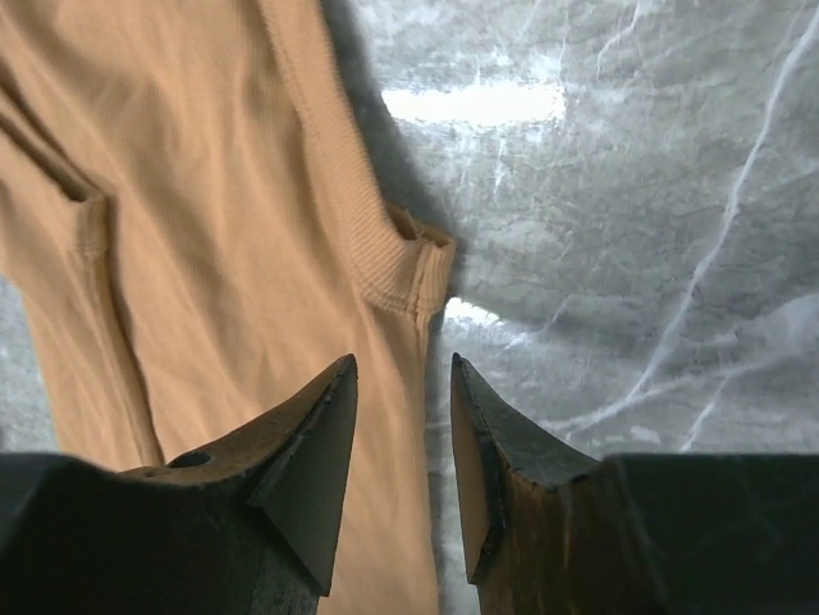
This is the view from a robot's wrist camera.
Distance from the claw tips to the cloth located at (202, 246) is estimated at 11 centimeters.
